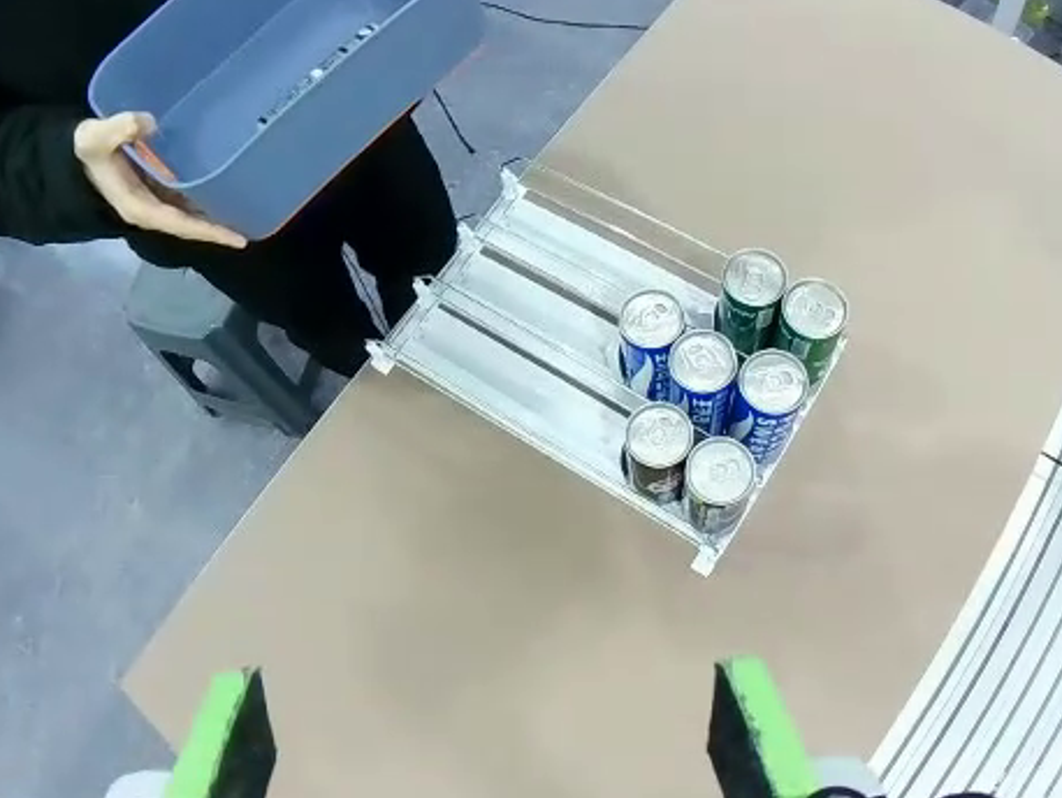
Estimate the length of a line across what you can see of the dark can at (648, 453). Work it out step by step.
Actual size ≈ 4.7 cm
Endpoints: (624, 453), (687, 453)
Size in pixels = 687 − 624 = 63 px
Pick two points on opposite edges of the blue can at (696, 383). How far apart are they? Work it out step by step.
Actual size ≈ 4.7 cm
Endpoints: (671, 383), (733, 383)
Size in pixels = 733 − 671 = 62 px
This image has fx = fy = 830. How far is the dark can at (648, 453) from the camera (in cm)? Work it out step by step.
Distance = focal length × actual size / size in pixels = 830 × 4.7 / 63 = 61.9 cm
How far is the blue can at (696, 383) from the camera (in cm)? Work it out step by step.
Distance = focal length × actual size / size in pixels = 830 × 4.7 / 62 = 62.9 cm
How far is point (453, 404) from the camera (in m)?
0.789
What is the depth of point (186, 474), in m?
1.840
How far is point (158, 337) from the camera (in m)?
1.502
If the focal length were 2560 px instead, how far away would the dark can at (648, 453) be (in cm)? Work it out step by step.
Distance = focal length × actual size / size in pixels = 2560 × 4.7 / 63 = 191.0 cm
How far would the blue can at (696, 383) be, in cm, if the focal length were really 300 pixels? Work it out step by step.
Distance = focal length × actual size / size in pixels = 300 × 4.7 / 62 = 22.7 cm
